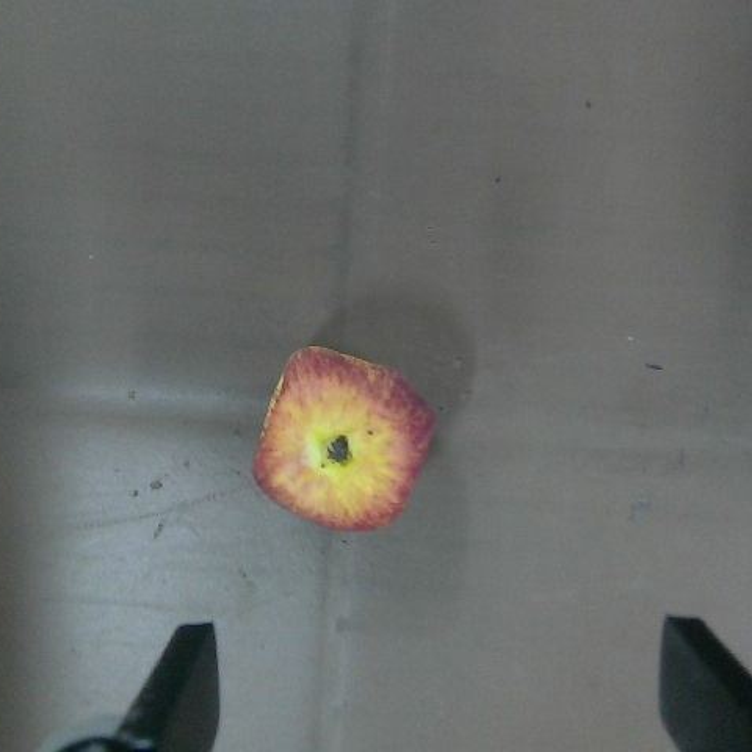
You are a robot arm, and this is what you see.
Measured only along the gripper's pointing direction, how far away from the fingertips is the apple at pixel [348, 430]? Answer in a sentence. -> Measured along the approach axis, the fingertips are short of the apple at pixel [348, 430] by 3.6 inches.
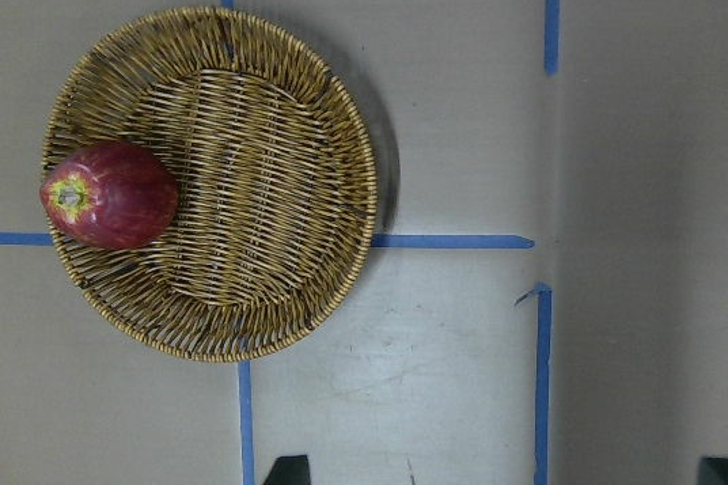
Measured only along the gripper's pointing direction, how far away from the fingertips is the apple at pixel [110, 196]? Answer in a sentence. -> Measured along the approach axis, the fingertips are short of the apple at pixel [110, 196] by 10.4 inches.
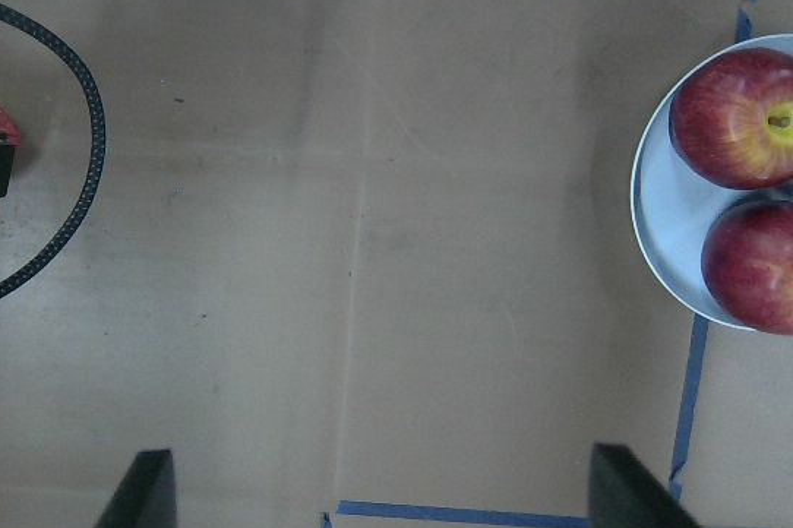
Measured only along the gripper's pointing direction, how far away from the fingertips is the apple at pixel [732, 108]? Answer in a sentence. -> Measured along the approach axis, the fingertips are short of the apple at pixel [732, 108] by 8.4 inches.
